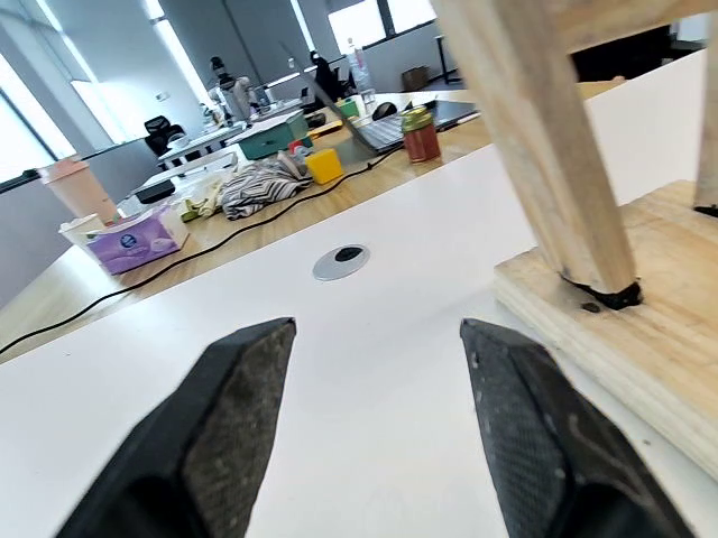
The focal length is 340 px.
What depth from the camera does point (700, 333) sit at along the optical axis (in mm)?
136

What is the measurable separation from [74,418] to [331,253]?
0.843 ft

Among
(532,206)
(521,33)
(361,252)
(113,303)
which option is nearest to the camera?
(521,33)

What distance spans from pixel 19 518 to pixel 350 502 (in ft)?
0.73

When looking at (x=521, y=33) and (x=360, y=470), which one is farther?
(x=360, y=470)

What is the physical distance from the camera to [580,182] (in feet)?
0.40

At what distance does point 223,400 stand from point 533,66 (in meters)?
0.13

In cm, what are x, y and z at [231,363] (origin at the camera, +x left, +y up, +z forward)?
(2.8, -1.4, 6.8)

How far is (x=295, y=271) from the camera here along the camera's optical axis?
1.149 ft

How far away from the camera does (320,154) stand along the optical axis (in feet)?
2.02

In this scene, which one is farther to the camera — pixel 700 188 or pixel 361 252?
pixel 361 252

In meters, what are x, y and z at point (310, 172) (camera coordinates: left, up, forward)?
(0.112, 0.232, 0.638)

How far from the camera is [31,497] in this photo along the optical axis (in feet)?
0.71

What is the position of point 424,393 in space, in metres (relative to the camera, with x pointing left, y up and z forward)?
(-0.030, -0.054, 0.184)

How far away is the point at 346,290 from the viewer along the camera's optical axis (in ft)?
0.96

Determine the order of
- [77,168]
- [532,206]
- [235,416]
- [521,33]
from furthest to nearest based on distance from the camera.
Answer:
[77,168], [532,206], [521,33], [235,416]

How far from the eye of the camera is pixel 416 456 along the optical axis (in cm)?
15.9

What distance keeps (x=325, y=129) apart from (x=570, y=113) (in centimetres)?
104.1

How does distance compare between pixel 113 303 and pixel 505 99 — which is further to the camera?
pixel 113 303

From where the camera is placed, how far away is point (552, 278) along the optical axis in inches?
7.42

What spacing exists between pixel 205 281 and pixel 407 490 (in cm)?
34.5

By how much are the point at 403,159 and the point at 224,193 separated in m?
0.35

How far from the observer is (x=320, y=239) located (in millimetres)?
394
